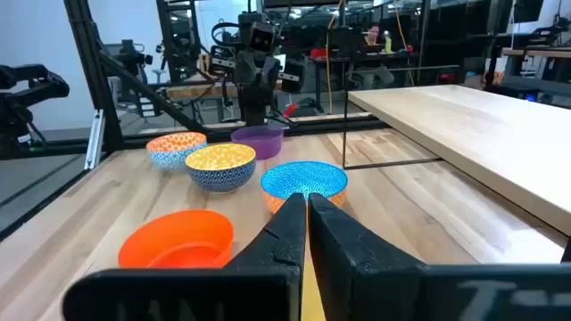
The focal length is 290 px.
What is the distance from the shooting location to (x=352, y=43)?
140.20 inches

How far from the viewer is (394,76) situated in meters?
4.24

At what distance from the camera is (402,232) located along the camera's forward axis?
36.6 centimetres

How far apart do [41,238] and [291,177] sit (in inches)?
13.96

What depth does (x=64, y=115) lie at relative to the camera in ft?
11.25

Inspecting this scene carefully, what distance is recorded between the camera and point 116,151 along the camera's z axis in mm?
720

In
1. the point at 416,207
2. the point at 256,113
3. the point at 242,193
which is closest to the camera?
the point at 416,207

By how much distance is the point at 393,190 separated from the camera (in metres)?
0.47

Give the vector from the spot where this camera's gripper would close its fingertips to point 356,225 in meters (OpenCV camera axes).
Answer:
(0.009, -0.001, -0.029)

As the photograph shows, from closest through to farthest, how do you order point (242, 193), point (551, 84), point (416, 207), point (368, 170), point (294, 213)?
point (294, 213) < point (416, 207) < point (242, 193) < point (368, 170) < point (551, 84)

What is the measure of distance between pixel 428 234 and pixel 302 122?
1.615ft

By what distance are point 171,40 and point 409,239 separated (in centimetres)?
240.9

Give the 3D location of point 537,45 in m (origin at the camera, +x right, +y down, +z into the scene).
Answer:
(1.383, -0.629, 1.577)

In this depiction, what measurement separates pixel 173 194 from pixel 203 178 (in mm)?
81

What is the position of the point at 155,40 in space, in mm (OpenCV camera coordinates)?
(-1392, -1325, 3185)

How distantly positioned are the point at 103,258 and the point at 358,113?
711mm

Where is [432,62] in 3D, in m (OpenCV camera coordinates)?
(1.705, -1.129, 3.325)

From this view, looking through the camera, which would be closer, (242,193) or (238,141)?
(242,193)

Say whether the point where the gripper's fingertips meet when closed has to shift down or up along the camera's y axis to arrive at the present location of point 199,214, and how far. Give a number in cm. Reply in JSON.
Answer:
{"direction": "down", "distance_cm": 4.3}

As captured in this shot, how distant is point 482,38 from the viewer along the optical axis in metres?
2.82

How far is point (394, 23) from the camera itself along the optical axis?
12.108 feet

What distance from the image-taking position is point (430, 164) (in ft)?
1.79

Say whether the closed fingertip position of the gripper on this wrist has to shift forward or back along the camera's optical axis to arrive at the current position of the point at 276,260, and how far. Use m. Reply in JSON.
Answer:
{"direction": "back", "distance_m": 0.048}

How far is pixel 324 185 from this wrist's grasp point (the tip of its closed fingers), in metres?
0.30

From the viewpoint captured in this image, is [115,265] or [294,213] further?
[115,265]

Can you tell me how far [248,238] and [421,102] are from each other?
281mm
